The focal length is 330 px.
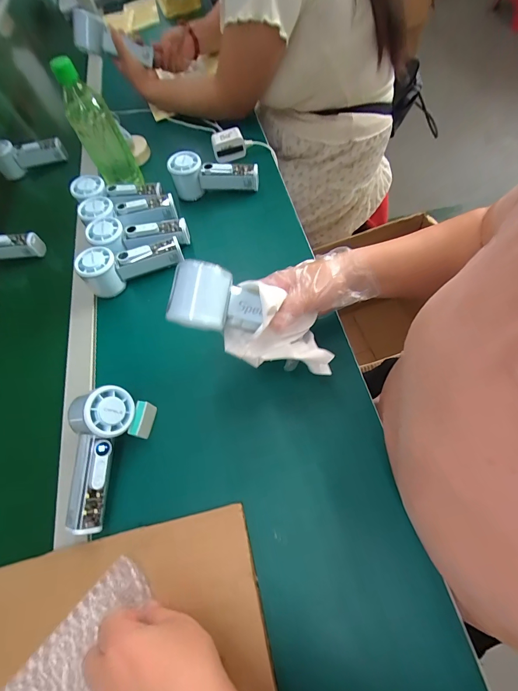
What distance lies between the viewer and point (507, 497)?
0.183m

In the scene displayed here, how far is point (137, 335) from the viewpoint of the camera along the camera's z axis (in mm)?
568

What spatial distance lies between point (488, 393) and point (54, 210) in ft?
3.379

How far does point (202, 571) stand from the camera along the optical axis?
324 millimetres

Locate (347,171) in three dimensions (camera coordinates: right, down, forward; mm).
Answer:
(214, -419, 787)

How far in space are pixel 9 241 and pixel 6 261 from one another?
0.044 metres

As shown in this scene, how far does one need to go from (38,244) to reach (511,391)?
2.266 feet

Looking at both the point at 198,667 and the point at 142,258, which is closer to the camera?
the point at 198,667

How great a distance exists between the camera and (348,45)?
585 millimetres

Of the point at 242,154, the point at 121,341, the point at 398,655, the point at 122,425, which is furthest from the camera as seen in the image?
the point at 242,154

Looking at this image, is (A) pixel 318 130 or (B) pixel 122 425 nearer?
(B) pixel 122 425

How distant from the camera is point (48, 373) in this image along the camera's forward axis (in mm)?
743

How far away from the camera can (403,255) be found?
379 millimetres

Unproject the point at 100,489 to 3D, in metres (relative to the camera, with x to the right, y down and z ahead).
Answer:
(-0.173, 0.157, 0.355)

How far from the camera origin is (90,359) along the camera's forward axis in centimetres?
54.7

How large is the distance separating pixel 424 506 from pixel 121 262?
474mm

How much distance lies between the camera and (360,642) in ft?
0.941

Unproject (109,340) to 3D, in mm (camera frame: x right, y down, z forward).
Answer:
(-254, -8, 554)

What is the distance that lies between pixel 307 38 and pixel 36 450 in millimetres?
993

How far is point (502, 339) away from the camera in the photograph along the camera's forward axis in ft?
0.716

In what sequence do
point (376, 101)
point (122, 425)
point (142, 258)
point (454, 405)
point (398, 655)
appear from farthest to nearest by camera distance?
point (376, 101), point (142, 258), point (122, 425), point (398, 655), point (454, 405)

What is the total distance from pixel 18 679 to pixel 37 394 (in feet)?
1.866

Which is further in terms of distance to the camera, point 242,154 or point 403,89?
point 403,89
